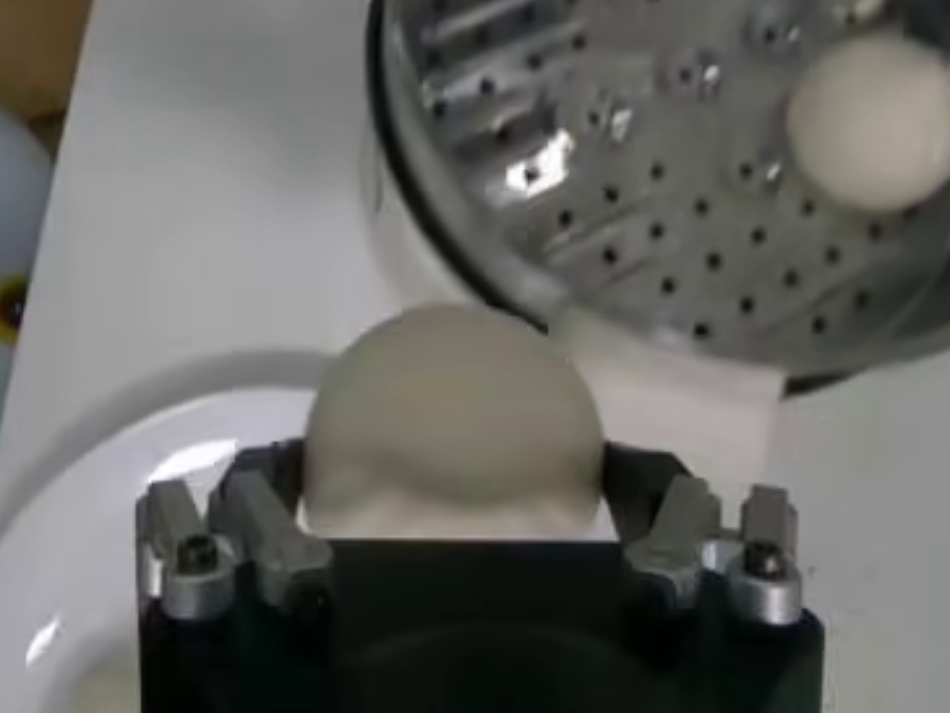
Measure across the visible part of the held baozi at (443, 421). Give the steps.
Real size: about 7.7 cm
Opposite edges: (309, 421), (598, 421)
Apparent size = 598 - 309 = 289 px
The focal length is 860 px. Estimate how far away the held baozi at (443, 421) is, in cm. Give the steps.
Distance = focal length * real size / apparent size = 860 * 7.7 / 289 = 22.9 cm
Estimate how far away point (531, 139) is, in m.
0.377
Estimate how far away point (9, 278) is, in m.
0.975
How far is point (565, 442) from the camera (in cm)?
22.2
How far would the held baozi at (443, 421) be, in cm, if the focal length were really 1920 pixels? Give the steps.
Distance = focal length * real size / apparent size = 1920 * 7.7 / 289 = 51.2 cm
